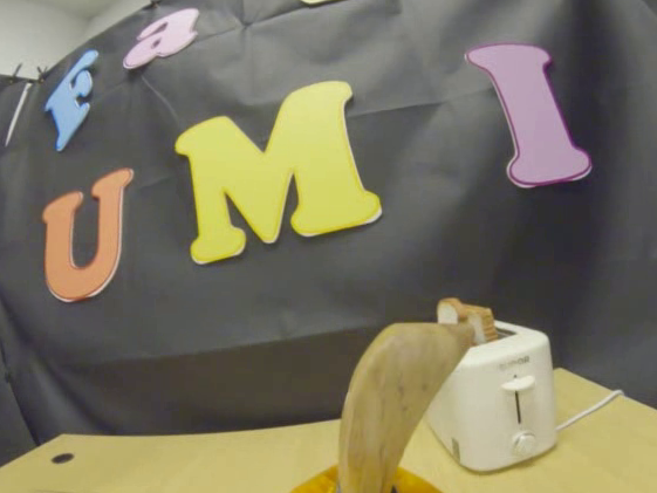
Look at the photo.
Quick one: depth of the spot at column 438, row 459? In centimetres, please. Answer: That's 39.3 centimetres.
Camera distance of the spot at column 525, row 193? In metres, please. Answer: It's about 0.552 metres away.
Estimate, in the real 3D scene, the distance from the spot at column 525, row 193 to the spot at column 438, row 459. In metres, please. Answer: That's roughly 0.464 metres.
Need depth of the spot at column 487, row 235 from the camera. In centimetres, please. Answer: Roughly 56.6 centimetres from the viewpoint.
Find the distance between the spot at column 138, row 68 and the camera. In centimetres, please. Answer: Maybe 84.4 centimetres.
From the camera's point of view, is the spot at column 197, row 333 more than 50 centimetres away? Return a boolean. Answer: true
